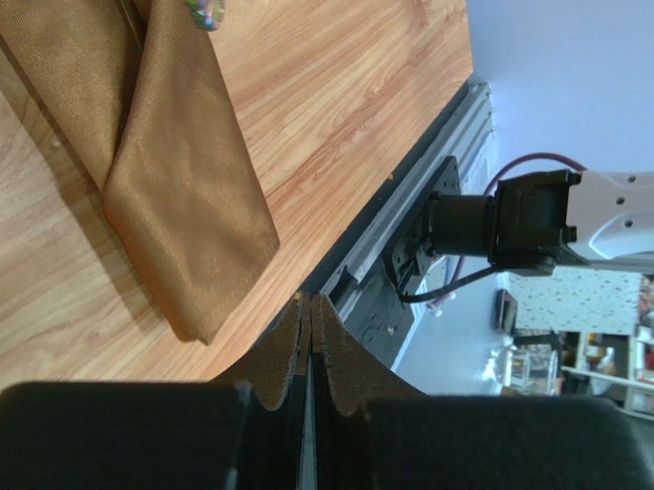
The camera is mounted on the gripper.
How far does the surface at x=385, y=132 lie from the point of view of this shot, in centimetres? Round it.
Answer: Somewhere near 39cm.
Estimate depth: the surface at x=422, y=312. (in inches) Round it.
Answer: I'd say 19in.
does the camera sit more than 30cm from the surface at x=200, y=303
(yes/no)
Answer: No
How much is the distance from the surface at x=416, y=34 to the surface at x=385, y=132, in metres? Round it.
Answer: Roughly 0.12m.
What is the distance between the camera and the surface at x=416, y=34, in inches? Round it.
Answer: I'd estimate 17in.
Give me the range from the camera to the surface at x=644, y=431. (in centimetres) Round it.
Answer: About 386cm.
